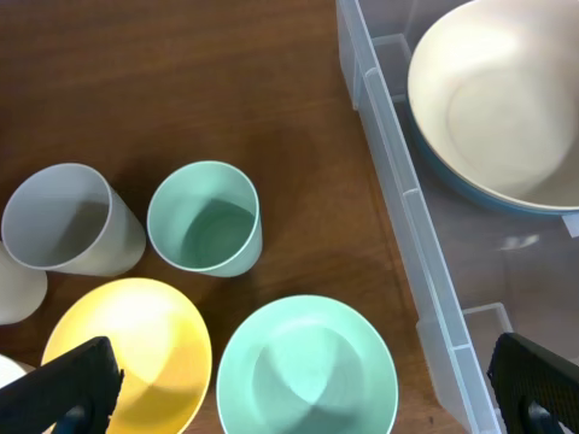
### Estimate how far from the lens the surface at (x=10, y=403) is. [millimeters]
The depth is 65 millimeters.

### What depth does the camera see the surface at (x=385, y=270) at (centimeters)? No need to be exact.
33 centimeters from the camera.

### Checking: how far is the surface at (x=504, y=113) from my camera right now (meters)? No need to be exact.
About 0.34 meters from the camera.

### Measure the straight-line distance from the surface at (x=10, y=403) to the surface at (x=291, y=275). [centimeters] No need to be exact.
27 centimeters

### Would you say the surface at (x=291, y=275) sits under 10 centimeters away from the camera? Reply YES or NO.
NO.

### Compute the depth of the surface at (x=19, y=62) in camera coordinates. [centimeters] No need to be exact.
Roughly 44 centimeters.

